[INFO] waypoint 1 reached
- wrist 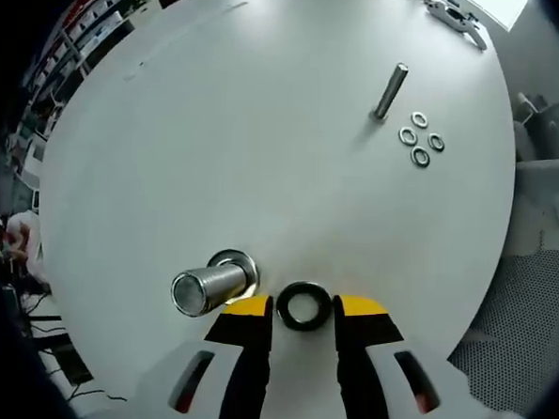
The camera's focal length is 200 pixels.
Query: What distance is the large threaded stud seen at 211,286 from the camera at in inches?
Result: Approximately 2.9 inches
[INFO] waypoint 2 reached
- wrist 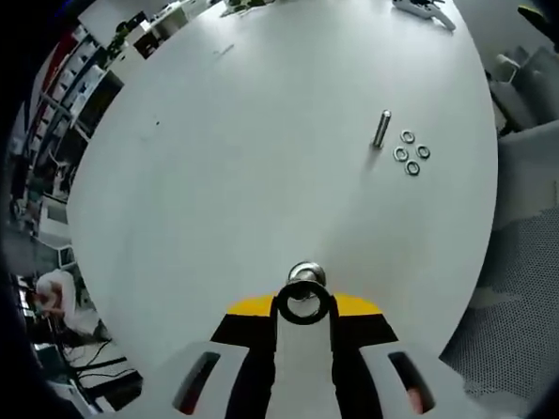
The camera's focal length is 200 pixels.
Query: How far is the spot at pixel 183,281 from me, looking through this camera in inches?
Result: Approximately 9.2 inches
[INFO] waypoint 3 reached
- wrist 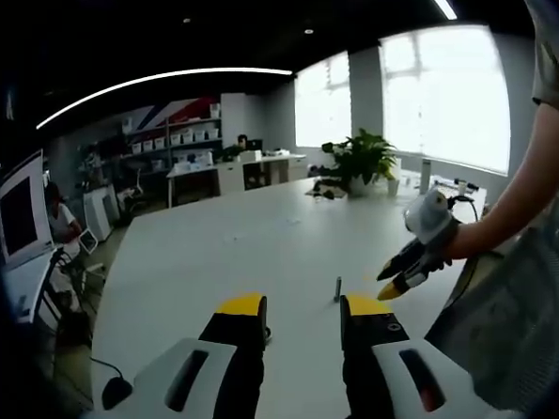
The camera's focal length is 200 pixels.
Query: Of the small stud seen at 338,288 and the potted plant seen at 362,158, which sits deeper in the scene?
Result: The potted plant
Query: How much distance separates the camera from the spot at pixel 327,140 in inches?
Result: Approximately 131.2 inches
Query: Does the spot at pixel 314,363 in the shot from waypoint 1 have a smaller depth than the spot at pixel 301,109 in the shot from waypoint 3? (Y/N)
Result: Y
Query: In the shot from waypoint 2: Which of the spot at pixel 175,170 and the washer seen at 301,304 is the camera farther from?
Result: The spot at pixel 175,170
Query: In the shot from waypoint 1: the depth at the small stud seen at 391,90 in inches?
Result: Approximately 4.2 inches
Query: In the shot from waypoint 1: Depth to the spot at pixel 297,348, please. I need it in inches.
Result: Approximately 4.6 inches
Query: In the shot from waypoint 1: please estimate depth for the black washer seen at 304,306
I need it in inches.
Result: Approximately 4.9 inches
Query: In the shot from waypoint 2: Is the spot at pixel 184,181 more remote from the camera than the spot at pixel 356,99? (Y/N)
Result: Y
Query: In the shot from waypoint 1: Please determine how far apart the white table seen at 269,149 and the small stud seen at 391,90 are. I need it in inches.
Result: Approximately 4.1 inches
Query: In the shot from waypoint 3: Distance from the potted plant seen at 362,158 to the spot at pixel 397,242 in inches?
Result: Approximately 20.8 inches
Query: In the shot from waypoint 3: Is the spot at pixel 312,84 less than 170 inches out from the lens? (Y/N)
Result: Y
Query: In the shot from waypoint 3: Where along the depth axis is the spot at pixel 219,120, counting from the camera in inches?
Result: Approximately 179.8 inches
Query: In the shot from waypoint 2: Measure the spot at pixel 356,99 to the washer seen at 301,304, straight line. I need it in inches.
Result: Approximately 10.4 inches
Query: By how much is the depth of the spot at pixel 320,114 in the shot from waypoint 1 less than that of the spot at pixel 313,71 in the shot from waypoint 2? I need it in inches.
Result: 4.1 inches
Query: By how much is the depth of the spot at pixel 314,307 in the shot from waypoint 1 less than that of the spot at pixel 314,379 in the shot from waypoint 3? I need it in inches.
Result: 3.3 inches
